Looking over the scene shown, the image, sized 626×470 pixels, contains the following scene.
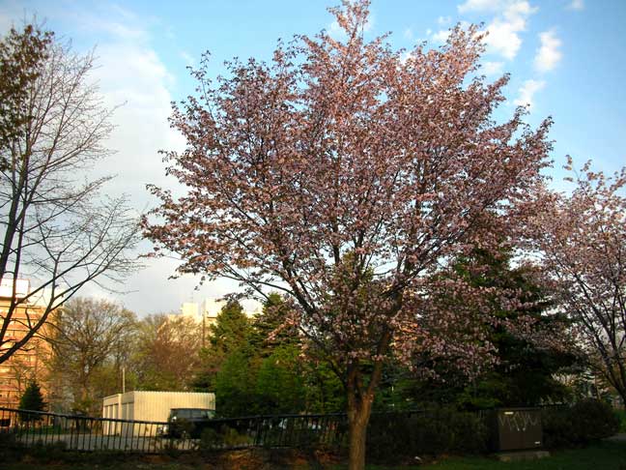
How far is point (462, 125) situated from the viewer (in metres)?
12.0

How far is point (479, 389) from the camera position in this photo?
23562 mm

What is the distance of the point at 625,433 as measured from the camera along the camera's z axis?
88.0 feet

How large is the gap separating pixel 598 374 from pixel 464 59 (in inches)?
639

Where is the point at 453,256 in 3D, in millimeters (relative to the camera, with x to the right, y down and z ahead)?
(2861, 442, 11516)

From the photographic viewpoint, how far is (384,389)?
30750 millimetres

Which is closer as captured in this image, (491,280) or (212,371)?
(491,280)

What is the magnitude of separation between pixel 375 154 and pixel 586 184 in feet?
39.1

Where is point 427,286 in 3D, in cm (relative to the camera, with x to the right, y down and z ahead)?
(225, 102, 1112)

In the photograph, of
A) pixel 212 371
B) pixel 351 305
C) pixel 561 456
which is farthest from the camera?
pixel 212 371

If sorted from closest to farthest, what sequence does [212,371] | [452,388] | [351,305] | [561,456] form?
[351,305], [561,456], [452,388], [212,371]

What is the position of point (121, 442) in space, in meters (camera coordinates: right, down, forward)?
(-4.55, 4.92, 13.42)

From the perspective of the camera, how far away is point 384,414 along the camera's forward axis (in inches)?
641

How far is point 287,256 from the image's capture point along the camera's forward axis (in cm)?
1070

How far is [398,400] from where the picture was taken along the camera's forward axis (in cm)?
2944

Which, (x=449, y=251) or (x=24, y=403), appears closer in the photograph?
(x=449, y=251)

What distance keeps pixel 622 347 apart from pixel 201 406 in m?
21.4

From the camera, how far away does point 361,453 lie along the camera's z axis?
37.5ft

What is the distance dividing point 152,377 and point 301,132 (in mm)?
46836

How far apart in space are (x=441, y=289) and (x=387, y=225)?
5.53 feet

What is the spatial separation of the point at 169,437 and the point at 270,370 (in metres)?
12.7

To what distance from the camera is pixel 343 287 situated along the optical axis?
10.6m

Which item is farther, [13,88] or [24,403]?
[24,403]
